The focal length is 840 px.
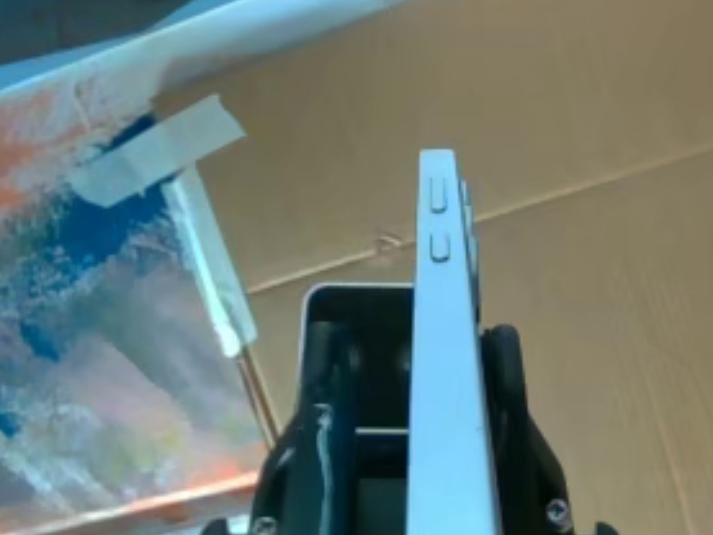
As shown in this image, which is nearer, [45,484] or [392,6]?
[392,6]

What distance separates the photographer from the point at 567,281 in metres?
0.77

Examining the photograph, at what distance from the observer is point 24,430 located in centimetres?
93.6

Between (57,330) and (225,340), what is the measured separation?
186mm

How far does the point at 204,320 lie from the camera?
34.16 inches

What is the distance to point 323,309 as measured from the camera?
225mm

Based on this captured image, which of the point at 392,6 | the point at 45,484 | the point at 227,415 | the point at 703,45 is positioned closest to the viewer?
the point at 703,45

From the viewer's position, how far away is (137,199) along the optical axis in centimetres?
86.8

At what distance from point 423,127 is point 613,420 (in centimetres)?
33.0

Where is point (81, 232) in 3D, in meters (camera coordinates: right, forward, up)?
(-0.280, 0.888, 0.035)

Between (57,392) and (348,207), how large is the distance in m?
0.38

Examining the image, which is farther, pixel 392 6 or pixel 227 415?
pixel 227 415

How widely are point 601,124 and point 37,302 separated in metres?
0.60

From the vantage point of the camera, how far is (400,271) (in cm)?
80.9

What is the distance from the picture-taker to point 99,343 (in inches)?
35.46

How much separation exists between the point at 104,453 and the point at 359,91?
0.47 metres

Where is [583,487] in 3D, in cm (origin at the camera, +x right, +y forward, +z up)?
(21.9, 78.0, -21.2)

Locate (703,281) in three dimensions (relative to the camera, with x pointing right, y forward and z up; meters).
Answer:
(0.315, 0.731, -0.012)

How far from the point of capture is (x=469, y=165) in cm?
78.1

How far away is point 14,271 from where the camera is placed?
913 millimetres

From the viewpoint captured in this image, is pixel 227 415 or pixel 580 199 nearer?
pixel 580 199

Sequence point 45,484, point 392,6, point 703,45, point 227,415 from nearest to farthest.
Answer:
point 703,45 < point 392,6 < point 227,415 < point 45,484

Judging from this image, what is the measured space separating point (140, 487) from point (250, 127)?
15.80 inches
